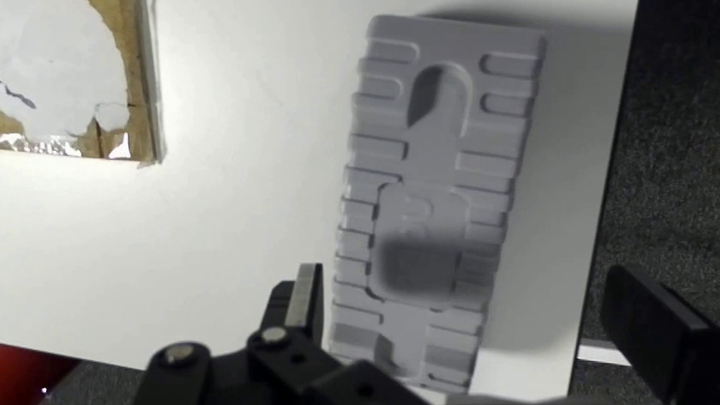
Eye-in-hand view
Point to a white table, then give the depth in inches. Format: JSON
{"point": [249, 198], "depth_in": 9.4}

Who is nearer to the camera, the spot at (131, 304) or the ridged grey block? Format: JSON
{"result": "ridged grey block"}

